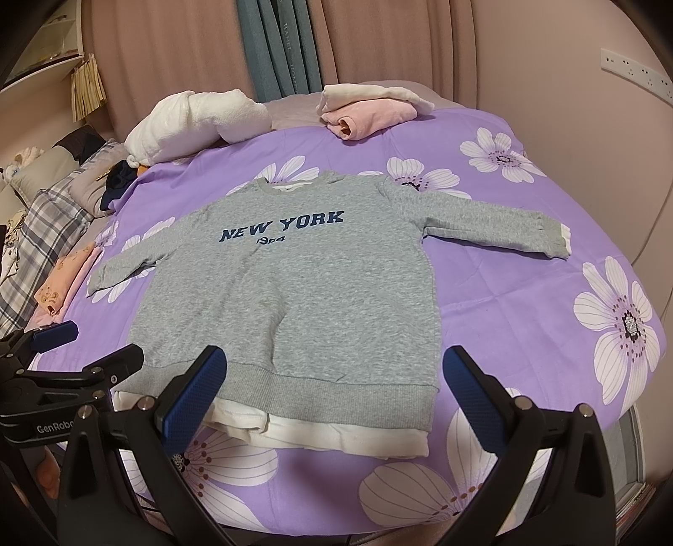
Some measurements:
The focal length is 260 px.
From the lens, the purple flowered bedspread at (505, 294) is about 25.7 centimetres away.
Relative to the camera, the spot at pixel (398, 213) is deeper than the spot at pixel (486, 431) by 30.1 centimetres.
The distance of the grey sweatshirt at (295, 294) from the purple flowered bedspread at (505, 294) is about 25.2 centimetres.
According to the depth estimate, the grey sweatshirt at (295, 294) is 30.0 centimetres from the camera.
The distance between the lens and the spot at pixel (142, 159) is 58.3 centimetres.
